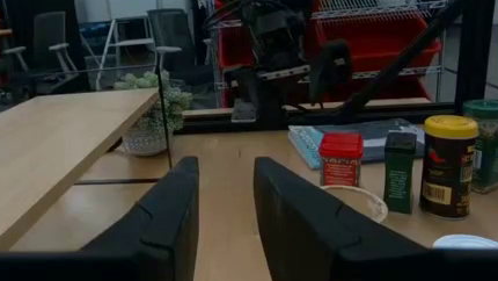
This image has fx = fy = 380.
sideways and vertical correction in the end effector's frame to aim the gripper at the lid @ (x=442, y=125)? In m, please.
right by 0.248 / down by 0.094
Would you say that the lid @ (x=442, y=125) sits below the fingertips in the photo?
no
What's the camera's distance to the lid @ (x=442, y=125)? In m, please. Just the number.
0.393
